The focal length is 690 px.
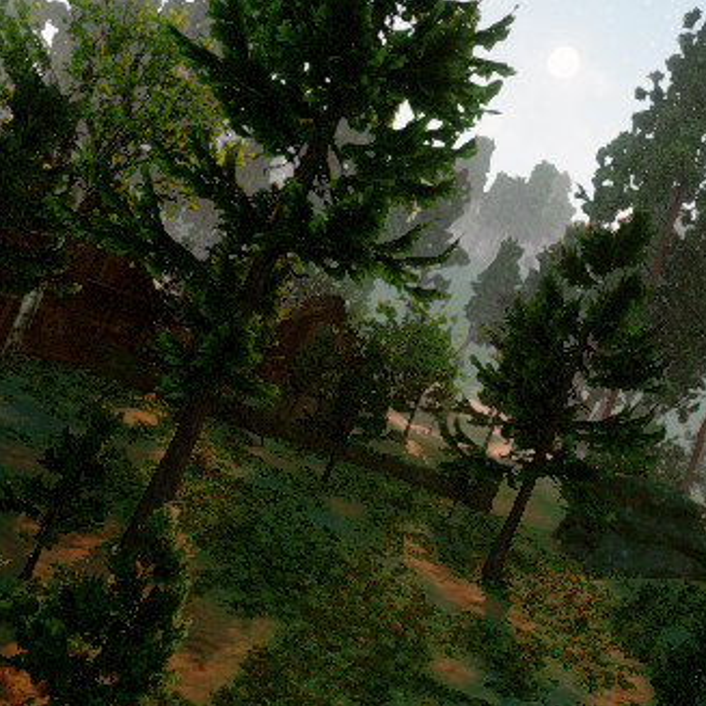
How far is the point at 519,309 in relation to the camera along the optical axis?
2461cm

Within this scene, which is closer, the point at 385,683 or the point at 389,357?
the point at 385,683

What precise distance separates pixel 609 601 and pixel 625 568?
236 inches

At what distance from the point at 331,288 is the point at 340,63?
5844cm

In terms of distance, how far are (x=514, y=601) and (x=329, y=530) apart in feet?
22.5

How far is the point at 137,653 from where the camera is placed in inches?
311

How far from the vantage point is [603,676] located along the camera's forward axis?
63.0ft

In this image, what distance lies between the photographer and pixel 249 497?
23048 millimetres

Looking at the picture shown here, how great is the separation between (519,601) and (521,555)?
7.19 m

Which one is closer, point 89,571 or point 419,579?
point 89,571

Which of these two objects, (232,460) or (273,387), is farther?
(232,460)

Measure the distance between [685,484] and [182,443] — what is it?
55.9m

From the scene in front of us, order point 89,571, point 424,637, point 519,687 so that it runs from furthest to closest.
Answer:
point 424,637, point 519,687, point 89,571

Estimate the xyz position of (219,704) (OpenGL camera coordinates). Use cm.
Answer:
(-229, -622, -1278)

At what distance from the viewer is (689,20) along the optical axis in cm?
7150

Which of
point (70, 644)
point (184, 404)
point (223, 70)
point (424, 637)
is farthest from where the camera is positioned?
point (184, 404)

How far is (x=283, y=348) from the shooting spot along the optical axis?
46.5m

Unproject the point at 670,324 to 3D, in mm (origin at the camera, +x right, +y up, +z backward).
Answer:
(29064, 2595, -60404)

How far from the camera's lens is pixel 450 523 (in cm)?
3169

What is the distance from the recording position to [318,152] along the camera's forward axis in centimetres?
1638

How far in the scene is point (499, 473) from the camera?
2422 centimetres

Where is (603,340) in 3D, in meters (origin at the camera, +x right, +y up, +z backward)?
(9.04, 0.48, -23.97)

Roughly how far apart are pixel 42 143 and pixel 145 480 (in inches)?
384
